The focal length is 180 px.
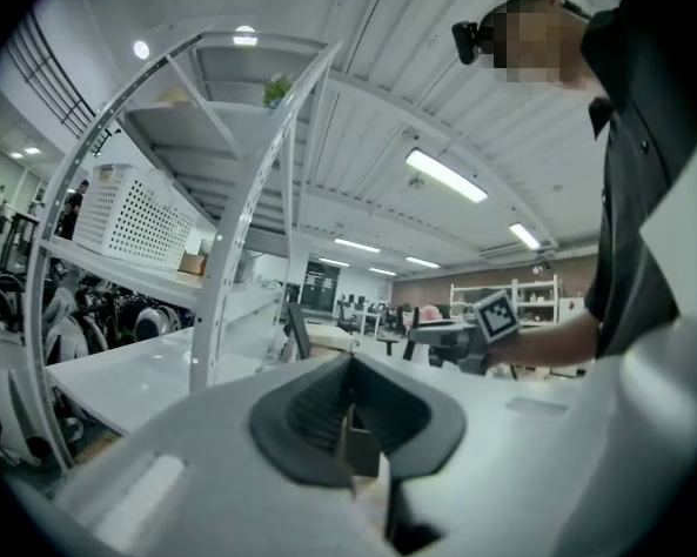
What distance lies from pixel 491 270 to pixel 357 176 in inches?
172.25

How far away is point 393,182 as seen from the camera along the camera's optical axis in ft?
8.217

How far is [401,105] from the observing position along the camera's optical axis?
3.735 ft

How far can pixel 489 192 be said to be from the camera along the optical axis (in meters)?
2.118

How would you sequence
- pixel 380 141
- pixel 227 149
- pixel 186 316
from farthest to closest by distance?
pixel 380 141 → pixel 186 316 → pixel 227 149

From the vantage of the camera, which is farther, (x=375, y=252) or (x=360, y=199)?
(x=375, y=252)

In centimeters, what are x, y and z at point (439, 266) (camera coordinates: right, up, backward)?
(267.1, 34.2, -490.7)

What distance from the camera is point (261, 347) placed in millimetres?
1121

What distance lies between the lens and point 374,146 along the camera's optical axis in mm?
1861

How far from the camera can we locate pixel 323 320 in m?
4.758

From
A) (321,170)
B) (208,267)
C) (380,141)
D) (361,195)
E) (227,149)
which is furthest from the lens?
(361,195)

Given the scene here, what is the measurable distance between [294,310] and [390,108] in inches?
72.23

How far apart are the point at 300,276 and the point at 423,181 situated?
3777 mm

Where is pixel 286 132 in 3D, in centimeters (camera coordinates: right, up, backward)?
(-13.1, 30.6, -29.1)

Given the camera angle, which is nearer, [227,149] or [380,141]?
[227,149]

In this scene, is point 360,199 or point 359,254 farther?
point 359,254

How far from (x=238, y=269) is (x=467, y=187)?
2.513m

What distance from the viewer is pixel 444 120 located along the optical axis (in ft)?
4.199

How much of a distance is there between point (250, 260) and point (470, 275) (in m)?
5.480

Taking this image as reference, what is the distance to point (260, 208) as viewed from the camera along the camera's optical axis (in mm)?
840

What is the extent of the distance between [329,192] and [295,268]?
7.961 ft

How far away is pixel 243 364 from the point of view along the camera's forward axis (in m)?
0.777

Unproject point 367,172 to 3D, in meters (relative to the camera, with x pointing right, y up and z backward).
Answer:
(0.283, 1.574, -2.356)
